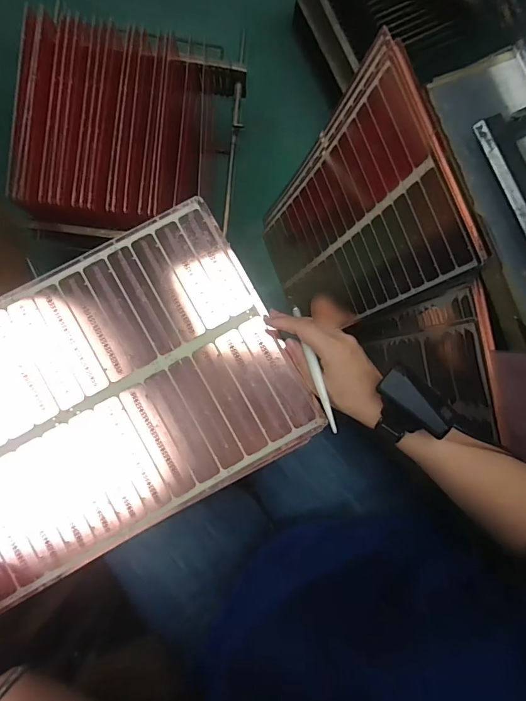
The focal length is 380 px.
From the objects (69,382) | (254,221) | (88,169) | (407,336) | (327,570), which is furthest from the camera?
(254,221)

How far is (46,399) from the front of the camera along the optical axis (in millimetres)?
438

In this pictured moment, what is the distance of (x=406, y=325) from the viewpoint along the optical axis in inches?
29.29

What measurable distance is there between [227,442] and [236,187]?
79.4cm

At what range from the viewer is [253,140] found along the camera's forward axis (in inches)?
40.57

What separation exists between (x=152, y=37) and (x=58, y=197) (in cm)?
33.2

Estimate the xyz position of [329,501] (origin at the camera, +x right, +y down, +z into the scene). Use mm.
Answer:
(78, 176, 449)

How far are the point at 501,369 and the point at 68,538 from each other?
0.591 metres

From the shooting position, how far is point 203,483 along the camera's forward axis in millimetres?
439

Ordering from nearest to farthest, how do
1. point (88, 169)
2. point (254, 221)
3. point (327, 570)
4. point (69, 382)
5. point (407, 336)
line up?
point (327, 570) → point (69, 382) → point (88, 169) → point (407, 336) → point (254, 221)

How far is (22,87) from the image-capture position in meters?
0.643

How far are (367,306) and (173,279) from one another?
41.5 centimetres

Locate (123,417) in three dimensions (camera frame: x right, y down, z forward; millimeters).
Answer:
(-160, 77, 440)

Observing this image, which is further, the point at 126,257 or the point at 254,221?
the point at 254,221

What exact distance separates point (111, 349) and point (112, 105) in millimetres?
483

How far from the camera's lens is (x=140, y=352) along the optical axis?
1.465 feet

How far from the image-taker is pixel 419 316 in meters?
0.691

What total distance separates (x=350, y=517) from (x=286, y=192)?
26.49 inches

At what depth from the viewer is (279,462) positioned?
0.460 metres

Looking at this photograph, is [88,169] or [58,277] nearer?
[58,277]

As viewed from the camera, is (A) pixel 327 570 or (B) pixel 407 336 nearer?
(A) pixel 327 570

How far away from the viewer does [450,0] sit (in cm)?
67.9

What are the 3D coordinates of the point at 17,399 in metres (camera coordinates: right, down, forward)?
(-0.278, 0.055, 0.434)
